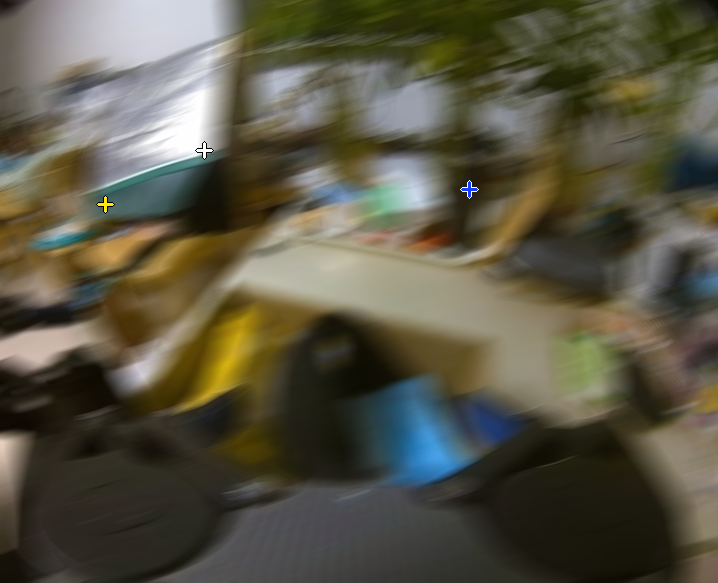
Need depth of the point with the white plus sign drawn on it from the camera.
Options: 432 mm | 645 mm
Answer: 645 mm
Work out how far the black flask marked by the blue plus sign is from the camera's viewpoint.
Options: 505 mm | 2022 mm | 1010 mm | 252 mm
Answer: 505 mm
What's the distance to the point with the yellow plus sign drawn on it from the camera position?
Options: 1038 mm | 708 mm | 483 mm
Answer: 708 mm
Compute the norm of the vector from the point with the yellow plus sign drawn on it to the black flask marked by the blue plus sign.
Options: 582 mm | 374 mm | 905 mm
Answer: 905 mm
